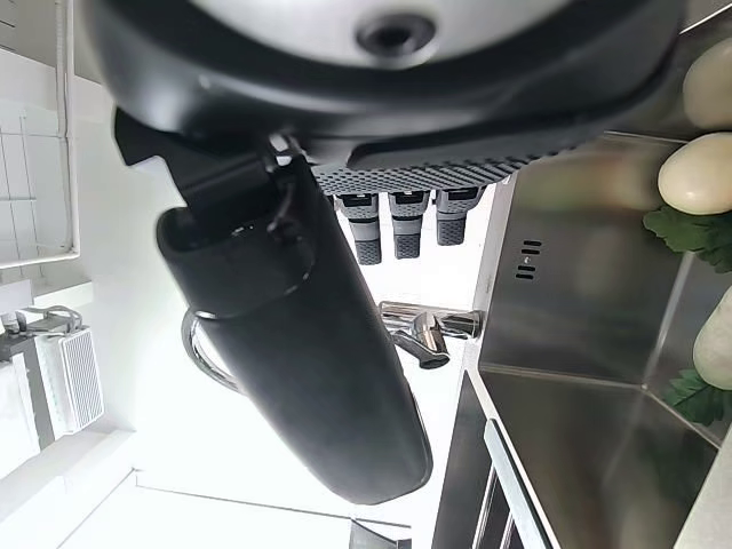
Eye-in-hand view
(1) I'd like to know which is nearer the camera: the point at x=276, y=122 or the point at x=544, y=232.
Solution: The point at x=276, y=122
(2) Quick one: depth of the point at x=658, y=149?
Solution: 34.0 cm
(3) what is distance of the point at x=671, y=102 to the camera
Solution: 31.3 cm
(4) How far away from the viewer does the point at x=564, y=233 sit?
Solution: 37.4 cm
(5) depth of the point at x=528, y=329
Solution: 40.9 cm
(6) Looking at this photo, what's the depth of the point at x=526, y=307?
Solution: 40.3 cm
